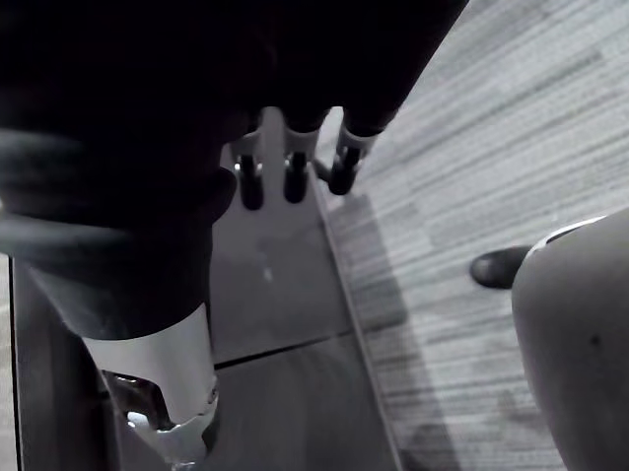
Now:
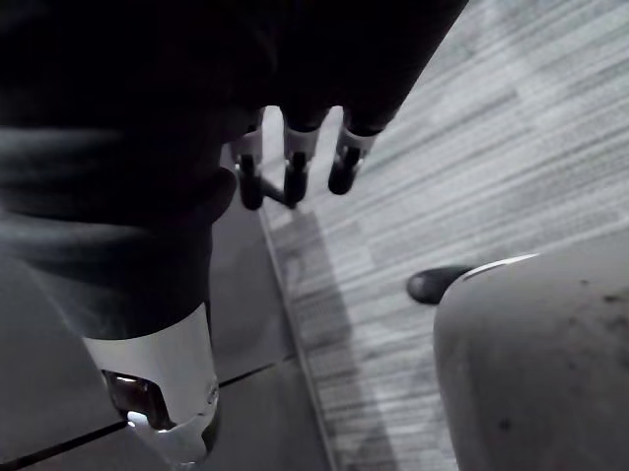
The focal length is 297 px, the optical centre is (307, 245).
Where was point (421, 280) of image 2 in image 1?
[486, 262]
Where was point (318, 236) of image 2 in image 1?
[372, 220]
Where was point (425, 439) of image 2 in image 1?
[487, 430]
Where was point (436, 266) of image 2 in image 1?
[505, 247]
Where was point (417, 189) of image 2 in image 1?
[483, 165]
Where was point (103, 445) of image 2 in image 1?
hidden
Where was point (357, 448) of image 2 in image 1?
[411, 435]
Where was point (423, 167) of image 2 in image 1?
[490, 140]
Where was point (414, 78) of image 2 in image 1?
on the gripper
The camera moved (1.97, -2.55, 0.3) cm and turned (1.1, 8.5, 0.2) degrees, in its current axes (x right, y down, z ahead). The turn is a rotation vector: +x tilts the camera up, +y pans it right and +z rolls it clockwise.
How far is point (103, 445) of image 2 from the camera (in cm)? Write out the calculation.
In image 1: hidden, so can't triangulate
Estimated depth ≈ 20.1 cm
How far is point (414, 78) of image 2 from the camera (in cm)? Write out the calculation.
In image 1: it moves with the camera, so can't triangulate
Estimated depth ≈ 8.1 cm
